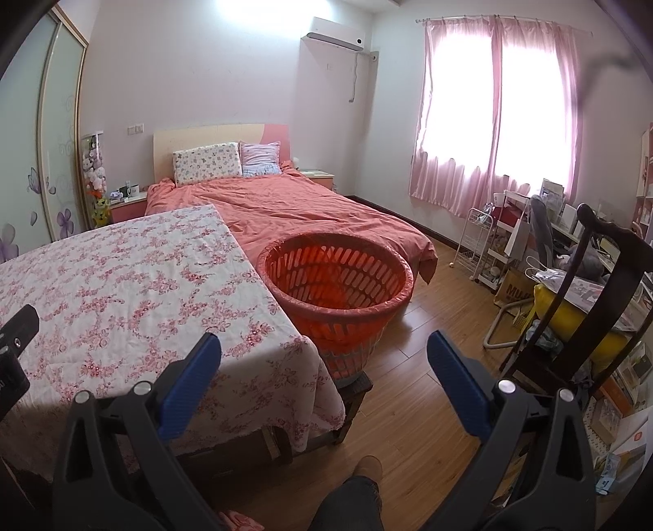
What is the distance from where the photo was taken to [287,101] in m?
2.406

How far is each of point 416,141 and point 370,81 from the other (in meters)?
1.262

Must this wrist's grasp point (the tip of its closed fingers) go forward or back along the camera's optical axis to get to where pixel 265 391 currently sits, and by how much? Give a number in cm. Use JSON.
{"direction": "forward", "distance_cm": 13.7}

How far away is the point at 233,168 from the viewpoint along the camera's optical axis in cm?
218.9

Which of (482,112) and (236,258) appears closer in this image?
(236,258)

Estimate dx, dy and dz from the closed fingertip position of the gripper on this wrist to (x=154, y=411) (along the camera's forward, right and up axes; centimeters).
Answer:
(-7.2, -5.6, -1.0)

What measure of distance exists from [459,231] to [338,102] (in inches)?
85.43

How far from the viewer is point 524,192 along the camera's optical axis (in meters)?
1.585

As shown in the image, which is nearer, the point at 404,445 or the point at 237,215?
the point at 404,445

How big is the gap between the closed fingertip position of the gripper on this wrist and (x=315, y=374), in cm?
18.2

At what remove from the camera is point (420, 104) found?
86.73 inches

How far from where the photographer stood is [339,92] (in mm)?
2663

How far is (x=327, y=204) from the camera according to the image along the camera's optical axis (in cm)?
166.4

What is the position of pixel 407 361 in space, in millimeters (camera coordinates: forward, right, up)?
(1142, 411, -469)

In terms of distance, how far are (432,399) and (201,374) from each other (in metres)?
1.145

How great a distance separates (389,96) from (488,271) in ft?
7.917

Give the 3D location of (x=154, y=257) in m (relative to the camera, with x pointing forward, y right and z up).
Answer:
(0.390, -0.317, 0.017)

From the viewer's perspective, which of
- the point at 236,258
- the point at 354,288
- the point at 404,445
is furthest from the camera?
the point at 404,445

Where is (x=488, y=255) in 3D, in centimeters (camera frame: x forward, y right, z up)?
(180.5, 138.9, 9.5)

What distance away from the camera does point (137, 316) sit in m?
0.259

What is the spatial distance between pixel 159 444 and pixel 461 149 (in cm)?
273.0

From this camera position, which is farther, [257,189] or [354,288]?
[257,189]

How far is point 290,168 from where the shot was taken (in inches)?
100.35

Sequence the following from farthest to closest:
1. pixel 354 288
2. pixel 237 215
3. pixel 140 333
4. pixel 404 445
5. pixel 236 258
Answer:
pixel 237 215 → pixel 404 445 → pixel 354 288 → pixel 236 258 → pixel 140 333

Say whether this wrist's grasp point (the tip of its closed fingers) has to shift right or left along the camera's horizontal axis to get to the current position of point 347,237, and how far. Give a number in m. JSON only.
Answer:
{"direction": "right", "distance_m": 0.050}

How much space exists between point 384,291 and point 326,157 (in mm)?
2918

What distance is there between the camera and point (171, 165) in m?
1.975
